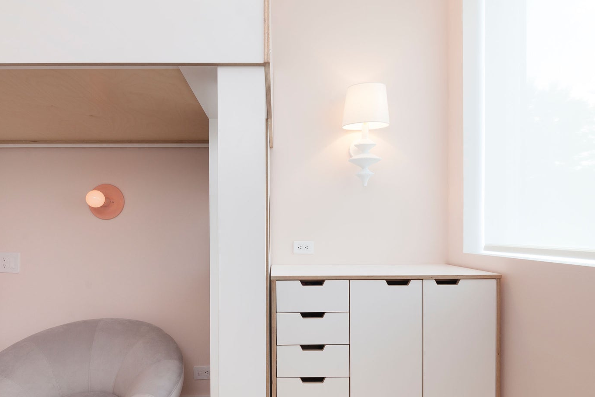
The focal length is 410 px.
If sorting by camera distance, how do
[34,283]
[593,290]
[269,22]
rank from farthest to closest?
1. [34,283]
2. [593,290]
3. [269,22]

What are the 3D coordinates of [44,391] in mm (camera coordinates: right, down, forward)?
(-1218, 925, 1793)

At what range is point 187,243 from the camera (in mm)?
2379

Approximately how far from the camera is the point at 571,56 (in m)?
1.66

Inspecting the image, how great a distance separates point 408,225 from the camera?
2408mm

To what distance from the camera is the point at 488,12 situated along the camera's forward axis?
7.31ft

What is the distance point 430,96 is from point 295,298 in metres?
1.45

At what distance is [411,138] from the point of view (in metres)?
2.44

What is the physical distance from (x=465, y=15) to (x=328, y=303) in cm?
168

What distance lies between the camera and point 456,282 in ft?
6.14

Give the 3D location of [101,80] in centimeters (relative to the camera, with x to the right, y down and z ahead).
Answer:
(-58, -35, 119)

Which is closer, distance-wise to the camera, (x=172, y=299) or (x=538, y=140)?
(x=538, y=140)

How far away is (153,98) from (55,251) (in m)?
1.46

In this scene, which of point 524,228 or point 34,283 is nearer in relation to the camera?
point 524,228

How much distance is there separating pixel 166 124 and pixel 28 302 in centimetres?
145

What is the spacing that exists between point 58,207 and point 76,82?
4.69 feet

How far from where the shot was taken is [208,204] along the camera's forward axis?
2.43 metres

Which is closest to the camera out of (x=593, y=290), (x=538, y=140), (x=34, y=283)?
(x=593, y=290)

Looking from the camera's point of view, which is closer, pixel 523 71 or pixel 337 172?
pixel 523 71

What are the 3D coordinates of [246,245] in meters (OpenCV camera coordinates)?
(-0.13, 0.12, 1.02)

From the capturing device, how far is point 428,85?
8.10 ft

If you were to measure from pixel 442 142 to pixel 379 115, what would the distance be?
1.57 ft

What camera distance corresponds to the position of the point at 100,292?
2.33 metres
